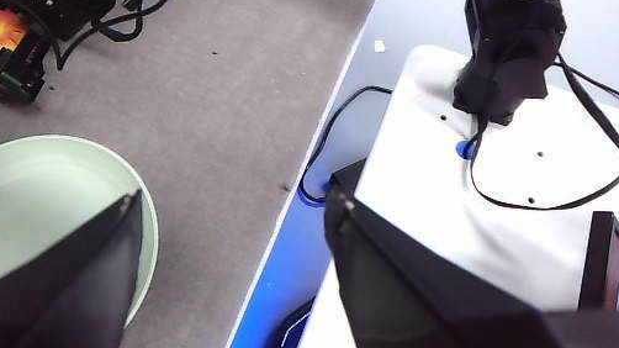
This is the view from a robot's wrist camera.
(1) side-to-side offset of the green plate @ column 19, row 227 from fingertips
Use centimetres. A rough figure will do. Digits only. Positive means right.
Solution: -19
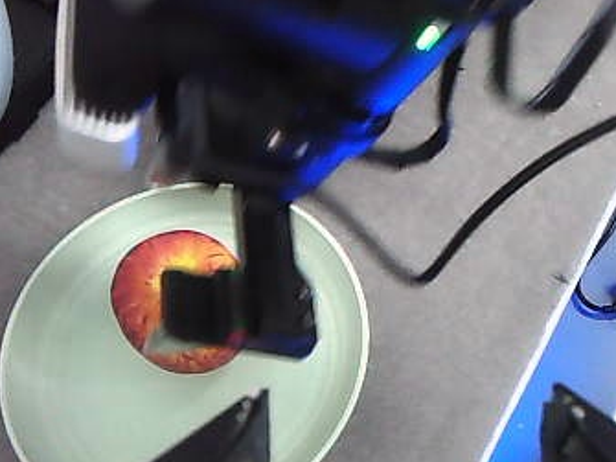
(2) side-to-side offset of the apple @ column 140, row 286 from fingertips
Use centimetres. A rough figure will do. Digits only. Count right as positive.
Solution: -14
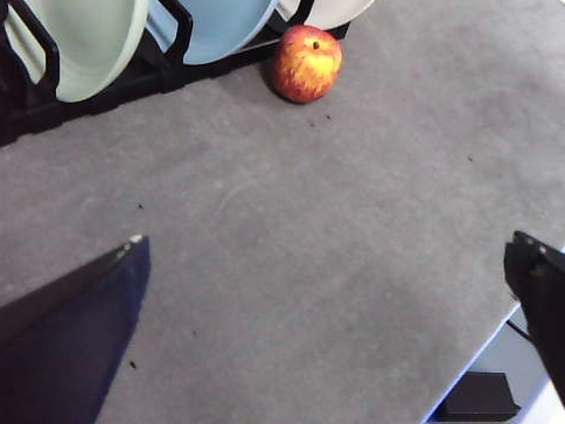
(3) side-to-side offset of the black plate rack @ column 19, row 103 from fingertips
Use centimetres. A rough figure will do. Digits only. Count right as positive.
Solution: -25
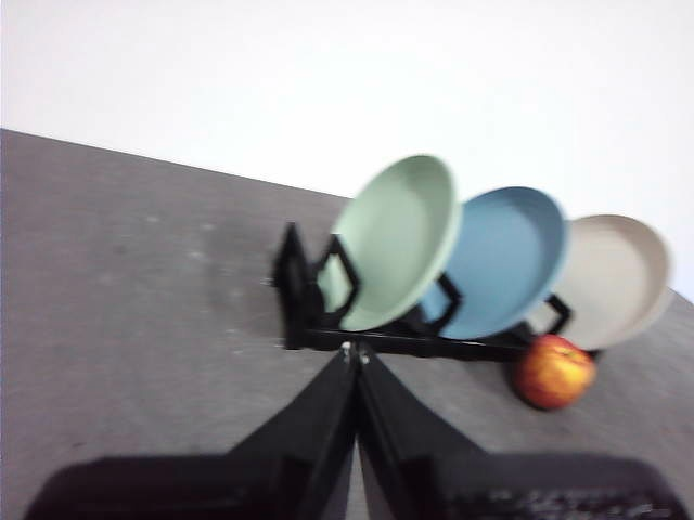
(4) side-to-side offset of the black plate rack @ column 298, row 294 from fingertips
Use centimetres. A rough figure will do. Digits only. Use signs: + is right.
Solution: -5
